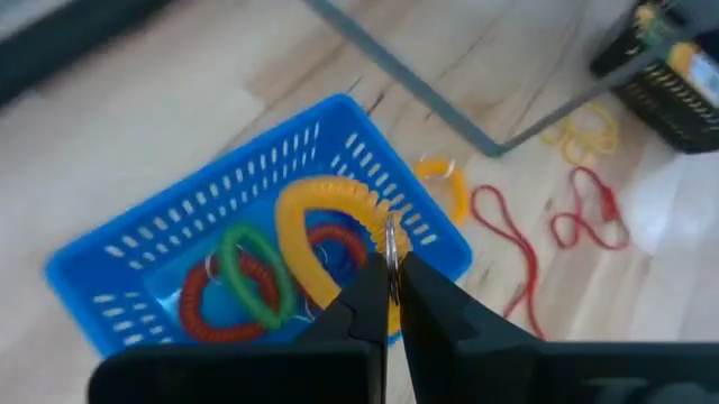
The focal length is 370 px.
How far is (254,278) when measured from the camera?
0.654ft

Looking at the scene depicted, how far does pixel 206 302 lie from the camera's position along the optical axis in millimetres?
194

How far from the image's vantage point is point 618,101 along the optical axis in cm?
34.2

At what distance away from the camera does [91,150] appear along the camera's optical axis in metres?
0.202

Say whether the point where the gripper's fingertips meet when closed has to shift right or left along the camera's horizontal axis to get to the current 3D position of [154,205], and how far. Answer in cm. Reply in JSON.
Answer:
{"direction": "left", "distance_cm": 9.6}

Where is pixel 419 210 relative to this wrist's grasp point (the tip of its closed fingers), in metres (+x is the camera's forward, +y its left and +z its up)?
(0.084, -0.021, 0.016)

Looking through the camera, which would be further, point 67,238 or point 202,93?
point 202,93

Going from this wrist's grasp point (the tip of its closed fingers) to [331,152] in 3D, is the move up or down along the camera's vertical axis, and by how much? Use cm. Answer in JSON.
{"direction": "up", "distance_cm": 5.1}

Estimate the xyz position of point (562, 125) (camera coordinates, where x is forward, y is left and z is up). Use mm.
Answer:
(312, -173, 69)

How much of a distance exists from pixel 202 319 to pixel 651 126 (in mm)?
413

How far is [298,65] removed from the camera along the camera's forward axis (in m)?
0.255

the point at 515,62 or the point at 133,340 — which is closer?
the point at 133,340

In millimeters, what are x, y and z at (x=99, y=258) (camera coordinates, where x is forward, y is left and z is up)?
(149, 108, -22)

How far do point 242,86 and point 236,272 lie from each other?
124 mm

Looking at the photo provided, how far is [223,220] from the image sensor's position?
20.5 centimetres

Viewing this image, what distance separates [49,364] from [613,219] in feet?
1.260

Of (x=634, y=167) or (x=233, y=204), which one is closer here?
(x=233, y=204)

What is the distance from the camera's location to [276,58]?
25.1 centimetres

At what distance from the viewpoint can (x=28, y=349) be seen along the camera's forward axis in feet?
0.560

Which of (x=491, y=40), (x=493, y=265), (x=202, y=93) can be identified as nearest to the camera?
(x=202, y=93)

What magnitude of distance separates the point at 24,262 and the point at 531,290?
301mm

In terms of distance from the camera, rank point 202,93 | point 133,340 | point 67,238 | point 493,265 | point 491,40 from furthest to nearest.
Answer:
point 491,40
point 493,265
point 202,93
point 67,238
point 133,340

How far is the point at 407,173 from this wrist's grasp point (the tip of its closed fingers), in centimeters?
8.8

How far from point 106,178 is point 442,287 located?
0.203 metres

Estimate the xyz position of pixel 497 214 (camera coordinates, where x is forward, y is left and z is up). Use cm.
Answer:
(26.7, -9.9, -0.7)

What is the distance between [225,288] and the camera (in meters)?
0.199

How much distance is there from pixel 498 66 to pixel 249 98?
0.685ft
